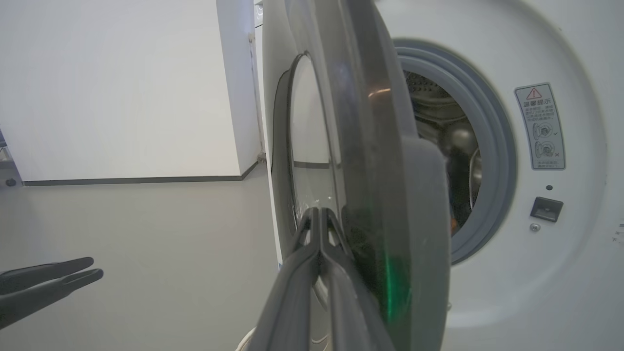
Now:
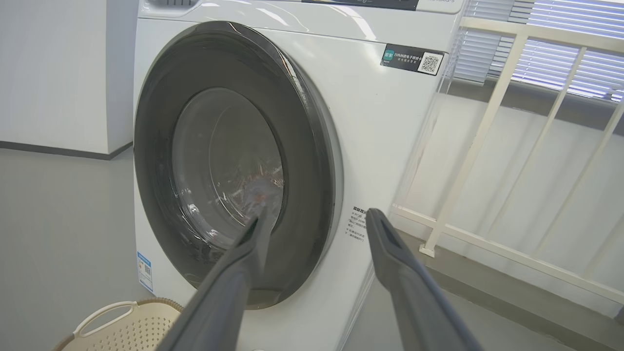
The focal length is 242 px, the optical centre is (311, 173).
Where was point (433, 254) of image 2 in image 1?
out of view
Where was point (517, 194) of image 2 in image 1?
out of view
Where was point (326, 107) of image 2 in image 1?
[558, 33]
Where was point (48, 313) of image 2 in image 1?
[208, 326]
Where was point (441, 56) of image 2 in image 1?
out of view
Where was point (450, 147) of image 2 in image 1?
out of view
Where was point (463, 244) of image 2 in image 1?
out of view
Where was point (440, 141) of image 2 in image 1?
out of view
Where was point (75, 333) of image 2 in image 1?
out of view
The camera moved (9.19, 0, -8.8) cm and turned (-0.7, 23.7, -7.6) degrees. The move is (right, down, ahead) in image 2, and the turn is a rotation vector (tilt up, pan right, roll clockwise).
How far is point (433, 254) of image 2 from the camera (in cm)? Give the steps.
In image 1: out of view, so can't triangulate
Depth ≈ 101.0 cm
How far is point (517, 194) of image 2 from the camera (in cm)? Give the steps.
In image 1: out of view, so can't triangulate
Depth ≈ 88.7 cm
